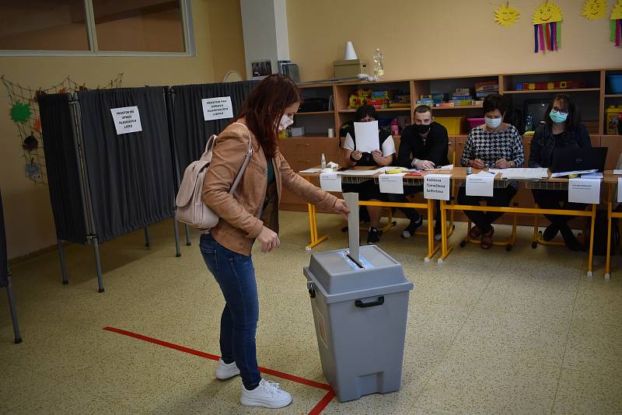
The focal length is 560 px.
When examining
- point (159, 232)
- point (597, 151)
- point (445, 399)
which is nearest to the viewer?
point (445, 399)

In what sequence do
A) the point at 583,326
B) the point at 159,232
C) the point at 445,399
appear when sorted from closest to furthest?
the point at 445,399 < the point at 583,326 < the point at 159,232

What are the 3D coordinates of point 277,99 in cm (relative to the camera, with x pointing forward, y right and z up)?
(220, -13, 42)

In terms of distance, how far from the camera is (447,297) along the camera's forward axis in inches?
144

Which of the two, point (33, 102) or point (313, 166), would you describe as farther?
point (313, 166)

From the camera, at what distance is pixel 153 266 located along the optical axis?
468 centimetres

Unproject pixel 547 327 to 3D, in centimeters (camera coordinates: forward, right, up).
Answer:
(316, 133, -67)

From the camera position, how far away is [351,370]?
97.3 inches

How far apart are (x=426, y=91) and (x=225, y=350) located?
3958 mm

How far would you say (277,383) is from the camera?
2639mm

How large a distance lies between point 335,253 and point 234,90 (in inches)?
121

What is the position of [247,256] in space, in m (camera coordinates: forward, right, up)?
(2.29, -0.26, -0.20)

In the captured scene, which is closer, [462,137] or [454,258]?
[454,258]

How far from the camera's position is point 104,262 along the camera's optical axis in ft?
16.0

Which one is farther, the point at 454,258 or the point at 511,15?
the point at 511,15

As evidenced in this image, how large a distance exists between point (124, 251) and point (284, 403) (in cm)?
308

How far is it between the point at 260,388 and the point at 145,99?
111 inches

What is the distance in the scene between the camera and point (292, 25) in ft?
20.9

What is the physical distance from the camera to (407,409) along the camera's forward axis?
2.47 meters

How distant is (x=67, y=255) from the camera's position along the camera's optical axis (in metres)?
5.18

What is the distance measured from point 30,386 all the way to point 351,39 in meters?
4.61

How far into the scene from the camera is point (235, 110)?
529 cm

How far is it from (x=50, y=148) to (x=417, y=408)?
3223 mm
